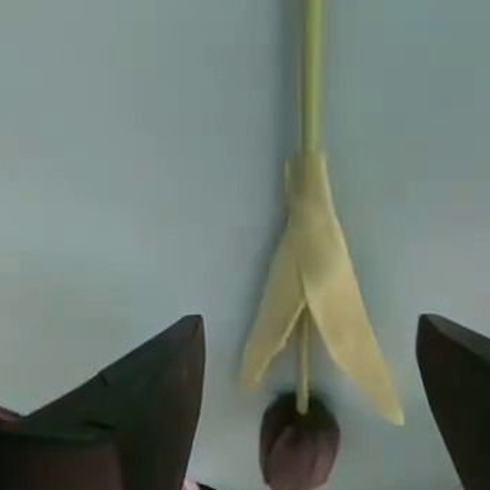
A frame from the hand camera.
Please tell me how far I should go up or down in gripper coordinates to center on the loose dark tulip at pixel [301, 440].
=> 9.6 cm down.
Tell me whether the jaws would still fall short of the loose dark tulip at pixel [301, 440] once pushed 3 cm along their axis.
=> Yes.
